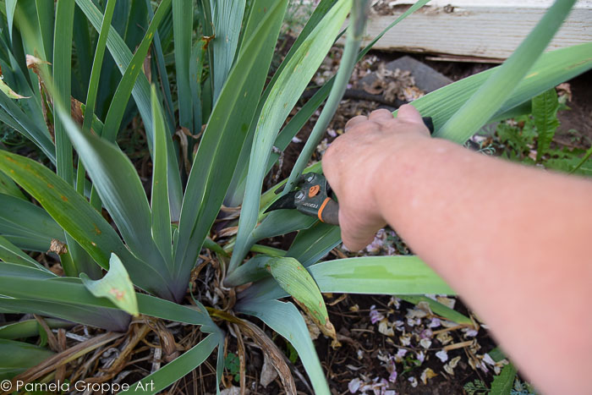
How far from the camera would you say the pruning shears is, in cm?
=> 51.4 cm
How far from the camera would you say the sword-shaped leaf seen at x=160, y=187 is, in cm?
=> 48.3 cm
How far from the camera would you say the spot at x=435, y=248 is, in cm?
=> 33.6 cm
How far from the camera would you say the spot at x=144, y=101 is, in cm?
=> 64.6 cm
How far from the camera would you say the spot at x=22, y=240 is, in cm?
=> 61.1 cm
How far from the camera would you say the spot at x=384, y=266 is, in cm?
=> 46.1 cm
